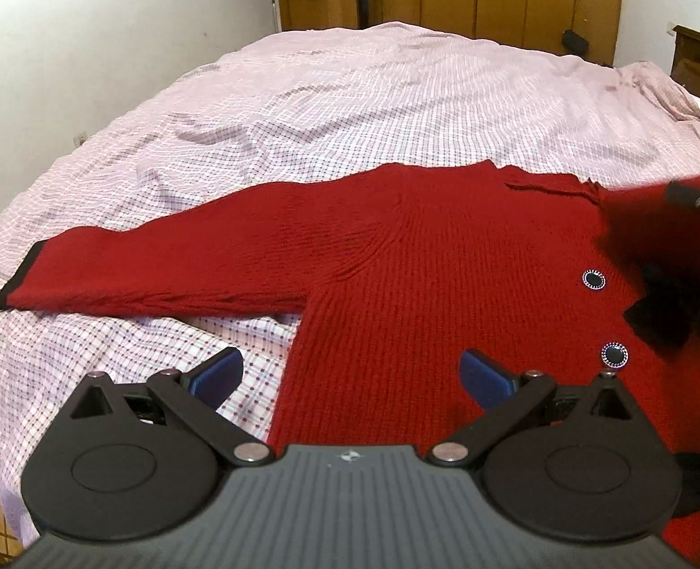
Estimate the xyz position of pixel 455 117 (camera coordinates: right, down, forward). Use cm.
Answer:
(15.2, -23.9, 42.4)

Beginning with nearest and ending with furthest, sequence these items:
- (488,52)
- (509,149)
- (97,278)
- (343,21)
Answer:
(97,278) → (509,149) → (488,52) → (343,21)

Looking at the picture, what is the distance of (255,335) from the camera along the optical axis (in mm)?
211

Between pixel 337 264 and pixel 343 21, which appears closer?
pixel 337 264

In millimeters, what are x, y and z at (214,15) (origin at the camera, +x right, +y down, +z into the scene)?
(-1041, -2034, 1788)

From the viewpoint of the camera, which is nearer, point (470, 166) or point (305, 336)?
point (305, 336)

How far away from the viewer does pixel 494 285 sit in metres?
0.225

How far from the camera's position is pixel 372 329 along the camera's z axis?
203 mm

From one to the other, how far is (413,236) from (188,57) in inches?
95.76

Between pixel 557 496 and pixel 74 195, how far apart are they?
0.559 m

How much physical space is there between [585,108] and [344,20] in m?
2.831

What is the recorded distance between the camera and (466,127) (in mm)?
400

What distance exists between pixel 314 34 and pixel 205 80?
66.6 centimetres

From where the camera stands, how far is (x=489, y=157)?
1.144 feet

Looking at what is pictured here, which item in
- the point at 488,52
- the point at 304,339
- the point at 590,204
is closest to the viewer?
the point at 304,339

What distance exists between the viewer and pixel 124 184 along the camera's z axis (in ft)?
1.147

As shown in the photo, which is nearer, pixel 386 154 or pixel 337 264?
pixel 337 264

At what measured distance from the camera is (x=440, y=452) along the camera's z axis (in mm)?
61

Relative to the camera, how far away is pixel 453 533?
40mm

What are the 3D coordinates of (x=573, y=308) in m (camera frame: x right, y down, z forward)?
(0.161, 0.019, 0.204)

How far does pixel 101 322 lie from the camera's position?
0.201 metres

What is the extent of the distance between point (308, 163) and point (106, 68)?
1.846 m

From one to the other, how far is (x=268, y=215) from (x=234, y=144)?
177 mm
